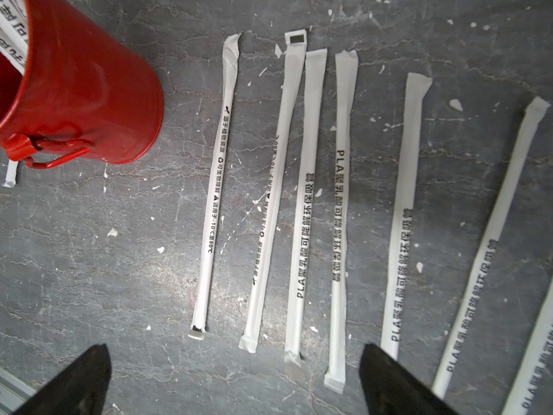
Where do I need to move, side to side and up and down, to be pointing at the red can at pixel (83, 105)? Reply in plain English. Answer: Depth aside, aligning with the red can at pixel (83, 105) needs a move of 0.091 m to the left and 0.070 m up.
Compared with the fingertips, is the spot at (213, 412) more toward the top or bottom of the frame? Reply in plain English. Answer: The spot at (213, 412) is closer to the bottom edge than the fingertips.
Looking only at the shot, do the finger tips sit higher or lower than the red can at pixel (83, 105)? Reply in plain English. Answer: In the shot, the finger tips appear lower than the red can at pixel (83, 105).
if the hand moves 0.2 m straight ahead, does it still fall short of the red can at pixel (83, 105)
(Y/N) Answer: N
